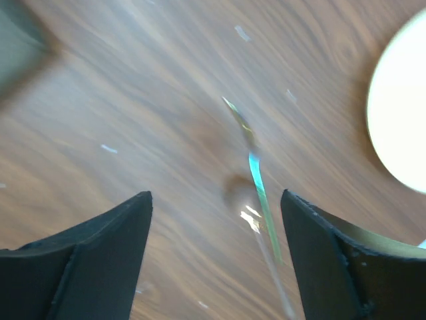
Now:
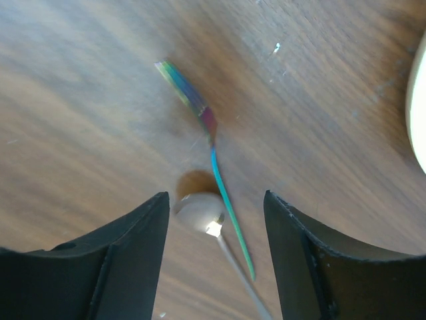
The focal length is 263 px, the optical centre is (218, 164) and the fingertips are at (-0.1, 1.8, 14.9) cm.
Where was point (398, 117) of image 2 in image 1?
[365, 137]
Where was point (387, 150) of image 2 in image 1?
[363, 160]
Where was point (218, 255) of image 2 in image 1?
[253, 242]
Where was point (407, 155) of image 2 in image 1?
[377, 165]
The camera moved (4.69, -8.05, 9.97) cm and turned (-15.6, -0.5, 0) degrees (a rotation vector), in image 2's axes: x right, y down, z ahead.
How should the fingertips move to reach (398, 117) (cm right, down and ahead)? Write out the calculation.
Same point in image 1: (365, 137)
Lens distortion: small
With the camera's turn undone = (365, 137) rotated by (15.6, 0.5, 0) degrees = (378, 60)
Disparity in y = 60 − 117 = -57 px
Pixels from centre = 60 − 164 = -104 px
Depth = (focal length × move down − pixels from centre × move ahead) ÷ disparity = (263 × (-8.05) − (-104) × 9.97) ÷ (-57) = (-2117.15 − (-1036.88)) ÷ (-57) = -1080.27 ÷ (-57) = 19.0 cm
Right of the camera ≈ 13.2 cm
Down from the camera ≈ -3.4 cm
Offset = (right, down, depth) − fingertips = (13.2, -3.4, 19.0) − (-0.1, 1.8, 14.9) = (13.3, -5.2, 4.1) cm
Is that point where the fingertips would close? no
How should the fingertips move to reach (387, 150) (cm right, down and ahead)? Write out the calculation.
Same point in image 1: (363, 160)
Lens distortion: small
With the camera's turn undone = (363, 160) rotated by (15.6, 0.5, 0) degrees = (372, 86)
Disparity in y = 86 − 150 = -64 px
Pixels from centre = 86 − 164 = -78 px
Depth = (focal length × move down − pixels from centre × move ahead) ÷ disparity = (263 × (-8.05) − (-78) × 9.97) ÷ (-64) = (-2117.15 − (-777.66)) ÷ (-64) = -1339.49 ÷ (-64) = 20.9 cm
Right of the camera ≈ 13.7 cm
Down from the camera ≈ -1.1 cm
Offset = (right, down, depth) − fingertips = (13.7, -1.1, 20.9) − (-0.1, 1.8, 14.9) = (13.8, -2.9, 6.0) cm
Is that point where the fingertips would close? no
